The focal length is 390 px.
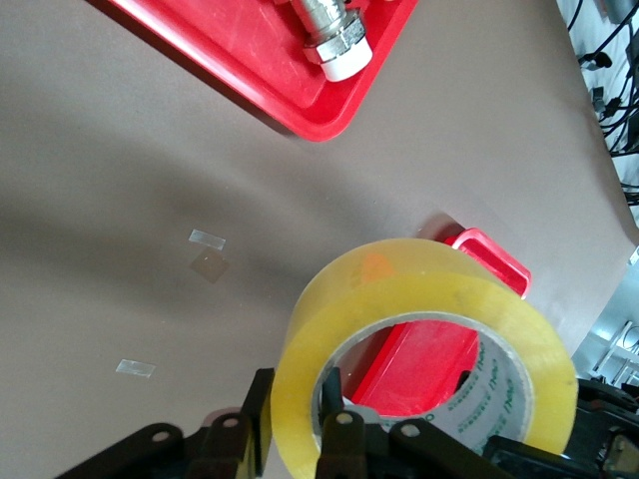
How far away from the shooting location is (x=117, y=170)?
10.88 inches

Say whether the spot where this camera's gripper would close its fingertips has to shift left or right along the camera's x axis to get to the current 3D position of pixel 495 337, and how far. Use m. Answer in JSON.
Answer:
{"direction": "right", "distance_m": 0.068}

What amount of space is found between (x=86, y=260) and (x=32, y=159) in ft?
0.260

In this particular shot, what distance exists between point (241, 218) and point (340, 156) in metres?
0.115

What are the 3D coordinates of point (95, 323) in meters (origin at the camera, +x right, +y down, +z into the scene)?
(-0.183, 0.064, 0.308)

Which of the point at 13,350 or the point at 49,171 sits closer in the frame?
the point at 49,171

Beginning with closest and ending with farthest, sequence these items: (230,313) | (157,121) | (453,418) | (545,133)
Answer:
(453,418)
(157,121)
(230,313)
(545,133)

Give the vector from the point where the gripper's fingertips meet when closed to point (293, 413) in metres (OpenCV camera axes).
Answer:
(0.000, -0.002, -0.029)

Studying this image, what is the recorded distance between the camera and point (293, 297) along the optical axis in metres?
0.411

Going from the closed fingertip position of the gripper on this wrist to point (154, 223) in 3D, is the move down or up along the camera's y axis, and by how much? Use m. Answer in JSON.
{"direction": "up", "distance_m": 0.079}

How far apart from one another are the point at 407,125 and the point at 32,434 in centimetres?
44.3

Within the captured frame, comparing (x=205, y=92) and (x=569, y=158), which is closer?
(x=205, y=92)

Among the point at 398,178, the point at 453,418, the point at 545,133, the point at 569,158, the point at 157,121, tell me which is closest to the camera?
the point at 453,418

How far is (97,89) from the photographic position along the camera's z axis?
0.252m

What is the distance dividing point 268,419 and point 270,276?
0.812ft

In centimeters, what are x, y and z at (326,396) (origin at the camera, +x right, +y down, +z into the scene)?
(0.2, 5.3, 13.5)

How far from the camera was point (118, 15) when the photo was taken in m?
0.244

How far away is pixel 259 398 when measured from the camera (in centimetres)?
13.6

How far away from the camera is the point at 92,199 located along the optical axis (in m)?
0.275

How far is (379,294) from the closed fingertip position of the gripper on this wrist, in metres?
0.067

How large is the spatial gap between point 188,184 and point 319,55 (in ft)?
0.468

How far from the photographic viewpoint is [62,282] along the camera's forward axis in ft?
0.933

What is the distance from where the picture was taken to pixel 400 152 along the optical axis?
418 millimetres

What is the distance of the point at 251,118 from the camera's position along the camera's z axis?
1.036ft

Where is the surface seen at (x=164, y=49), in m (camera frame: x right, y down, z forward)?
(-0.109, -0.134, 0.264)

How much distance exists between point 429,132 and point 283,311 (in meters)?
0.255

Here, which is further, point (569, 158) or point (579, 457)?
point (569, 158)
